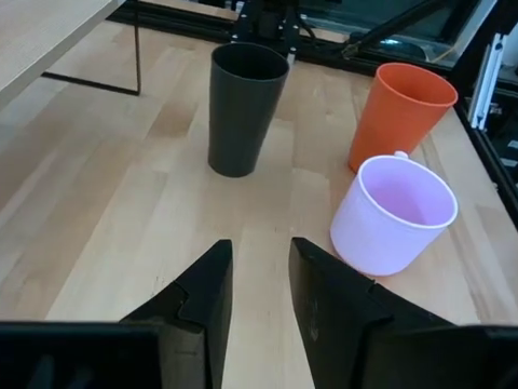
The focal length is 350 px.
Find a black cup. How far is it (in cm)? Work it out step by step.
Location: (248, 66)
Opposite edges: (245, 175), (251, 43)
Size in the image = √((251 - 245)² + (175 - 43)²) = 132 px
Physical size ≈ 14.3 cm
Distance from the camera = focal length × physical size / size in the image = 350 × 14.3 / 132 = 37.9 cm
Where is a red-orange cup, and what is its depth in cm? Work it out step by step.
Location: (397, 107)
Opposite edges: (364, 111), (427, 133)
Size in the image = √((427 - 364)² + (133 - 111)²) = 67 px
Physical size ≈ 7.0 cm
Distance from the camera = focal length × physical size / size in the image = 350 × 7.0 / 67 = 36.6 cm
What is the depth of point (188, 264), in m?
0.33
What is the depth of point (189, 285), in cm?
7.4
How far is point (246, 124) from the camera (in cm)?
35.8
